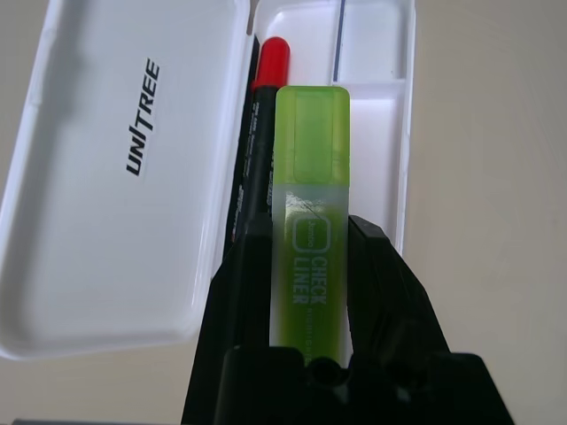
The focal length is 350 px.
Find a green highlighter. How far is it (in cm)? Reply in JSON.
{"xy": [312, 145], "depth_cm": 10.7}
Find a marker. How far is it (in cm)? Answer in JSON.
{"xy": [254, 190], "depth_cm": 17.6}
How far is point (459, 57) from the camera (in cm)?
17.4
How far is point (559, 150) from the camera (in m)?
0.15
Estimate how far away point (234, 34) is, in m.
0.20
